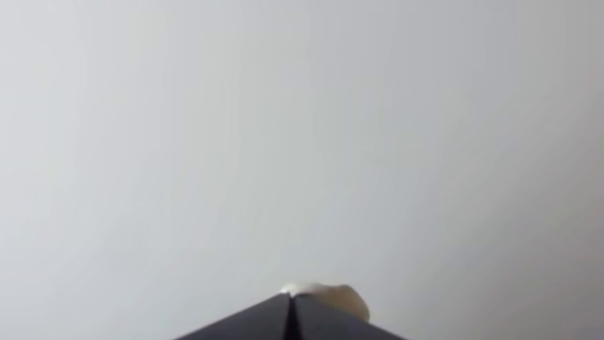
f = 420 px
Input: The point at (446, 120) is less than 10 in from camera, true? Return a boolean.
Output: False
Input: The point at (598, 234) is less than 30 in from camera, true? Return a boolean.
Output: True
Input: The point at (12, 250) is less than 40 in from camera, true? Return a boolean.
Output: True
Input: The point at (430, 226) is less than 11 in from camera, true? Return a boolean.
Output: False
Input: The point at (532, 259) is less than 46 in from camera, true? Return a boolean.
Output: True
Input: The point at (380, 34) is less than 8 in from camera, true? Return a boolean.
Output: False
